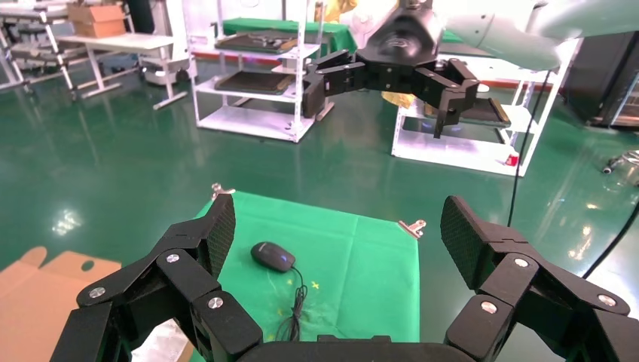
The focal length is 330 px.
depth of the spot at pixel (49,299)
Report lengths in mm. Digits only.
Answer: 648
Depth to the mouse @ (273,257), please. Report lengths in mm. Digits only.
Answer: 698
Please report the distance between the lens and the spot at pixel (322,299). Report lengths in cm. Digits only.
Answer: 65.1
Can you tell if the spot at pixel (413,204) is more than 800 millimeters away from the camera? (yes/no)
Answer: Yes.
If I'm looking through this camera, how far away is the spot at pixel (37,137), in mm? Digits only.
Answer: 2279
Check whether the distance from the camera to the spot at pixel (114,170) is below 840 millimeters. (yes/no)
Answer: No.
